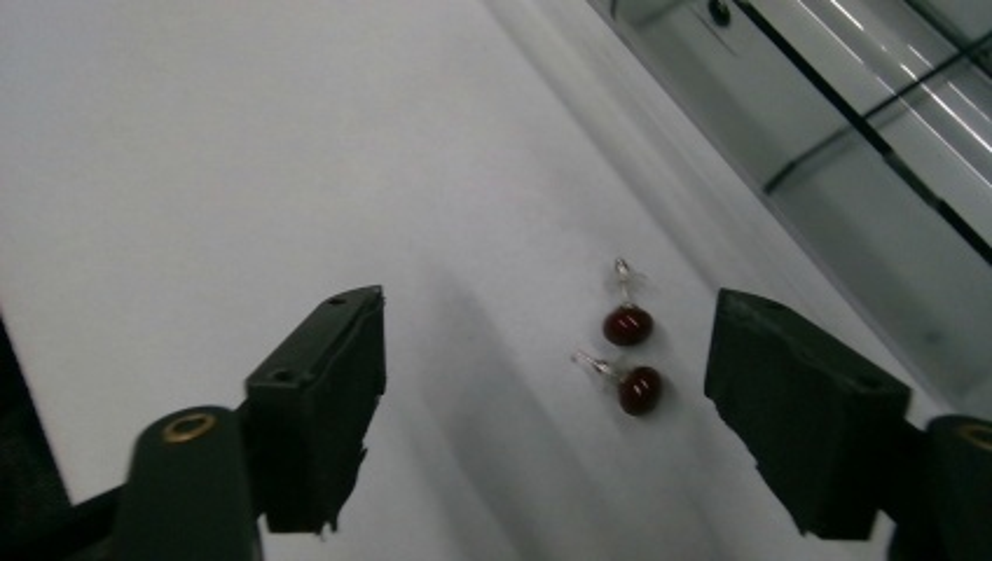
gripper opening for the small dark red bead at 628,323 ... 1.0cm
